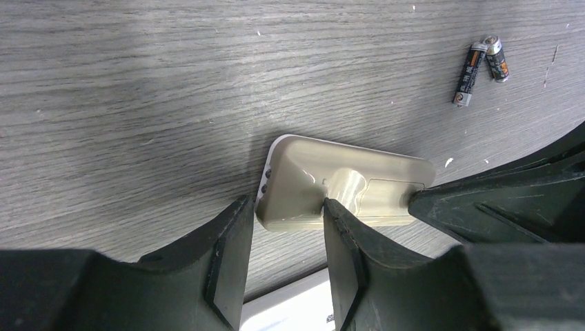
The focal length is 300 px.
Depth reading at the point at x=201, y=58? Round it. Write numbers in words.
twelve centimetres

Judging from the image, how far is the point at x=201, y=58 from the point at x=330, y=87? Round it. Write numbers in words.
seven centimetres

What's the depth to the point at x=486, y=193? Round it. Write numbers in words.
sixteen centimetres

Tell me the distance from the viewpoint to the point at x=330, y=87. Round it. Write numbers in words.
sixteen centimetres

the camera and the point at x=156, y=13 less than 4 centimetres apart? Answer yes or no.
no

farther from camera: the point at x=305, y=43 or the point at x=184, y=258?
the point at x=305, y=43

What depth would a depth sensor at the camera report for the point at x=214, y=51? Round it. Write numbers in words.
twelve centimetres

